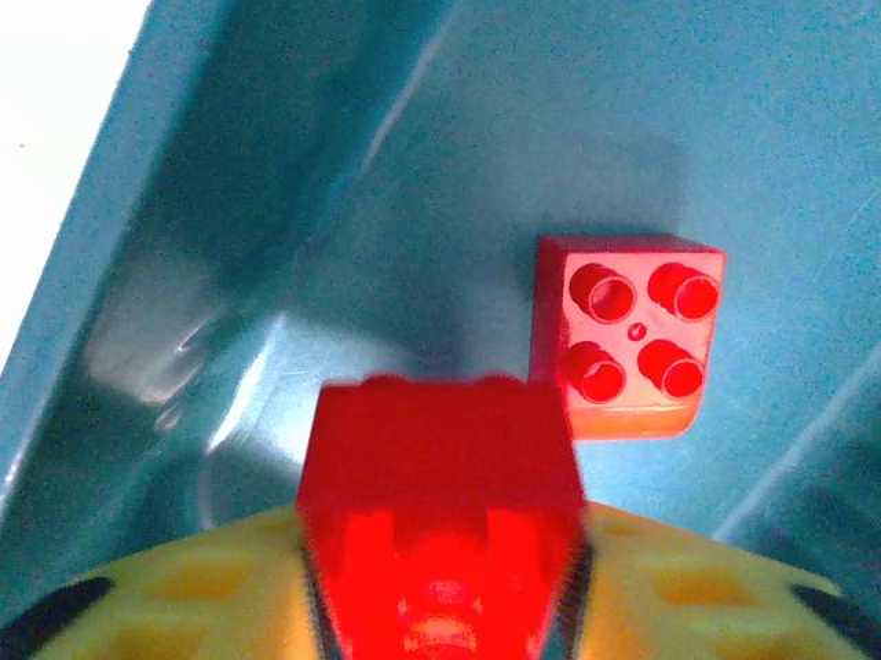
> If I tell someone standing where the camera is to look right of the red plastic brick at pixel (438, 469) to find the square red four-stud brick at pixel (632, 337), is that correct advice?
yes
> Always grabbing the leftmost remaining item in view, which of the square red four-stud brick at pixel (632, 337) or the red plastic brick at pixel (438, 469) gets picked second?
the square red four-stud brick
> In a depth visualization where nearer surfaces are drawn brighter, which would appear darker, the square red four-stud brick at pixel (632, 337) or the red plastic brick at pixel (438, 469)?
the square red four-stud brick
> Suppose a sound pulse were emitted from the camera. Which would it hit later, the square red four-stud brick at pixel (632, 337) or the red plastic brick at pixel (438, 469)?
the square red four-stud brick
